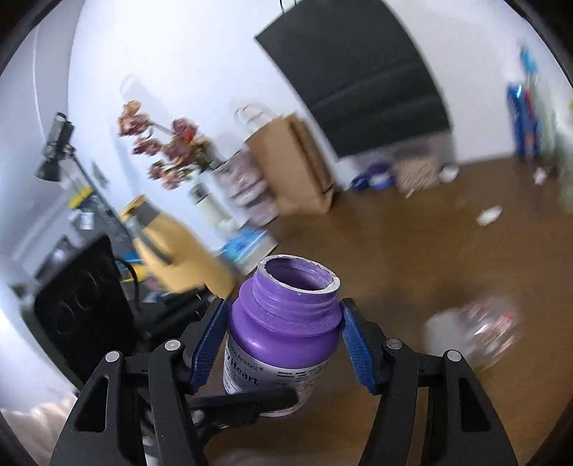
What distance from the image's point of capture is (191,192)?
645mm

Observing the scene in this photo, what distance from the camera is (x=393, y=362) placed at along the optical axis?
0.067 meters

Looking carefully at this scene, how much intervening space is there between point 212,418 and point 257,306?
66 mm

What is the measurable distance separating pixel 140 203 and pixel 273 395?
0.462m

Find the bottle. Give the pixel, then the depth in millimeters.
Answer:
(282, 322), 94 millimeters

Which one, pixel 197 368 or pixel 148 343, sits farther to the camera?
pixel 148 343

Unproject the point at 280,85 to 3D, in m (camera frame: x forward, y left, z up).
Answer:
(0.453, 0.008, 0.399)

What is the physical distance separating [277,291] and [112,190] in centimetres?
223.9

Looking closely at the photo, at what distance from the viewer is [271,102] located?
19.76 inches

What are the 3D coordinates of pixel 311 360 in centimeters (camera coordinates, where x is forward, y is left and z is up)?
(9.4, -1.3, -5.6)

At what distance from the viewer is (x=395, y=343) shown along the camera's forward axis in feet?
0.253

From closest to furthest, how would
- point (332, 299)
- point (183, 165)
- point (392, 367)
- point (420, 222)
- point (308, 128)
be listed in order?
point (392, 367) → point (332, 299) → point (420, 222) → point (308, 128) → point (183, 165)

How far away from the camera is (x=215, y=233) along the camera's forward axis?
1.179m

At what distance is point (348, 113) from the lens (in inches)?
13.23

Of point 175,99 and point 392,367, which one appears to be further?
point 175,99

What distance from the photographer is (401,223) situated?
365 millimetres

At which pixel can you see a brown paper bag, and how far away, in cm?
[293, 168], 53.7 cm

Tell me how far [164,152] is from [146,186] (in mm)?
898

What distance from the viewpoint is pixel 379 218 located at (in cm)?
41.3
